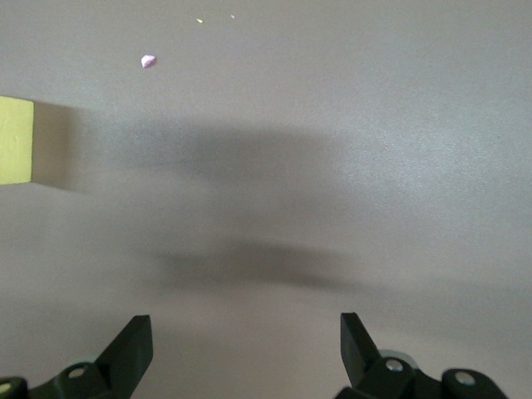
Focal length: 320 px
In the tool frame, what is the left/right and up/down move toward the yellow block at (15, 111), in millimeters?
left 173 mm, then up 116 mm
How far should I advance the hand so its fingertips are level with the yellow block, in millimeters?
85 mm
